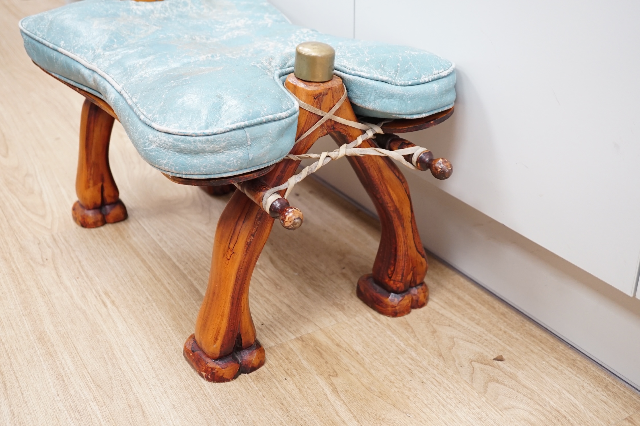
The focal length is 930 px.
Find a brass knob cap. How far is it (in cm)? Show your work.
Location: (314, 61)
Edge pixels: (296, 60), (333, 62)
Apparent size = √((333 − 296)² + (62 − 60)²) = 37 px
Actual size ≈ 4.3 cm
Depth = focal length × actual size ÷ apparent size = 930 × 4.3 ÷ 37 = 108.1 cm
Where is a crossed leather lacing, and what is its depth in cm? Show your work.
Location: (339, 151)
Edge pixels: (262, 197), (427, 149)
Apparent size = √((427 − 262)² + (197 − 149)²) = 172 px
Actual size ≈ 20.8 cm
Depth = focal length × actual size ÷ apparent size = 930 × 20.8 ÷ 172 = 112.5 cm
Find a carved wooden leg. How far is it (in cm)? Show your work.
Location: (239, 259)
Edge pixels: (203, 376), (311, 85)
Apparent size = √((311 − 203)² + (376 − 85)²) = 310 px
Actual size ≈ 37.9 cm
Depth = focal length × actual size ÷ apparent size = 930 × 37.9 ÷ 310 = 113.7 cm
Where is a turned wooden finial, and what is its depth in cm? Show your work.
Location: (422, 161)
Edge pixels: (377, 135), (450, 174)
Apparent size = √((450 − 377)² + (174 − 135)²) = 83 px
Actual size ≈ 10.1 cm
Depth = focal length × actual size ÷ apparent size = 930 × 10.1 ÷ 83 = 113.2 cm
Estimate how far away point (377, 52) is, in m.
1.148
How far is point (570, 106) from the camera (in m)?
1.068
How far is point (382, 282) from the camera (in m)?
1.295
